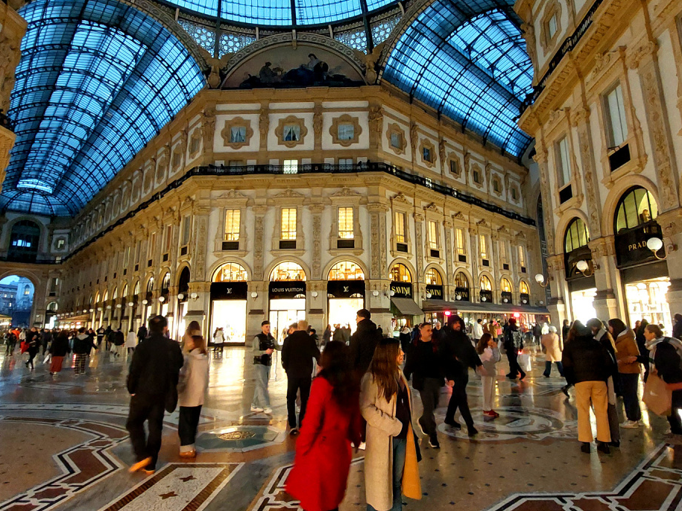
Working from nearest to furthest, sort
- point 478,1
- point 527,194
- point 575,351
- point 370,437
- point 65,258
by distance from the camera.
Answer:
1. point 370,437
2. point 575,351
3. point 478,1
4. point 527,194
5. point 65,258

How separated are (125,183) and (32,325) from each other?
3174 centimetres

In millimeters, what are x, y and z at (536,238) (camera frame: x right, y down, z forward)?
(19839, -1783, 42989)

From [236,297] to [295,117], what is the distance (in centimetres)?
1339

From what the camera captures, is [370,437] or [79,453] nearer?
[370,437]

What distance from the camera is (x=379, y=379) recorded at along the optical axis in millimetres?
3118

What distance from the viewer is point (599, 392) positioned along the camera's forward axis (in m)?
5.38

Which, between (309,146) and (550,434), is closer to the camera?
(550,434)

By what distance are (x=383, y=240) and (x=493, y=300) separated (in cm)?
1393

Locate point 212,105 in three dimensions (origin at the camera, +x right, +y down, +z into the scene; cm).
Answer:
(-930, -1094, 3085)

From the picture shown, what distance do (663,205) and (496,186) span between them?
3001cm

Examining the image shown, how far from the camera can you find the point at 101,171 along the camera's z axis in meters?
53.0

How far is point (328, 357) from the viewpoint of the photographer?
117 inches

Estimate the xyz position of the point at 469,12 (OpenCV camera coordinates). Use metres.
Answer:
(9.60, -18.11, 30.97)

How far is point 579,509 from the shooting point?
3694 millimetres

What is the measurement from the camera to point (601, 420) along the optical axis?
5328 millimetres

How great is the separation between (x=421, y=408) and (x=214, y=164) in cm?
2574

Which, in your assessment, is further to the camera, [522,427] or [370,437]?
[522,427]

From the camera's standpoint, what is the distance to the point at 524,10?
2053cm

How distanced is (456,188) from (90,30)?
32532mm

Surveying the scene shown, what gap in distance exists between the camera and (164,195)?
34055mm

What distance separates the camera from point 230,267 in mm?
28990

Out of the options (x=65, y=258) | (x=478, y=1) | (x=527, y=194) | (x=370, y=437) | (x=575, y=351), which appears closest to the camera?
(x=370, y=437)
